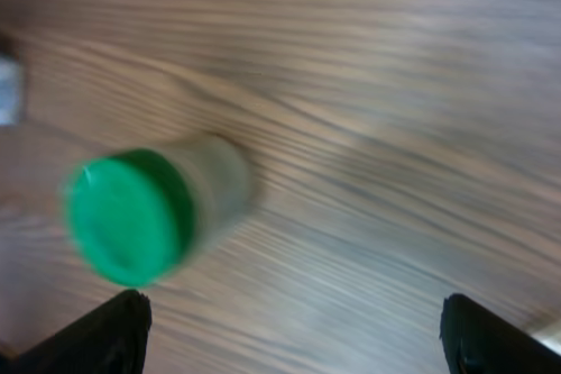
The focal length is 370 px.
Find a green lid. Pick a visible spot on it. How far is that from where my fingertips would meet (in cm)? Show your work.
Where the fingertips would meet: at (302, 310), depth ≈ 9.5 cm
Green lid: at (130, 201), depth ≈ 15.4 cm
Ahead = object depth - fingertip depth = 15.4 - 9.5 = 5.9 cm
Right of the fingertips ≈ -7.3 cm
Down from the fingertips ≈ -2.4 cm
Straight-line distance = sqrt(ahead^2 + right^2 + down^2) = sqrt(5.9^2 + (-7.3)^2 + (-2.4)^2) = 9.7 cm
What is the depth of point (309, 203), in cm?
22.5
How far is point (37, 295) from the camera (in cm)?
35.7
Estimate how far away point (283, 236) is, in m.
0.237
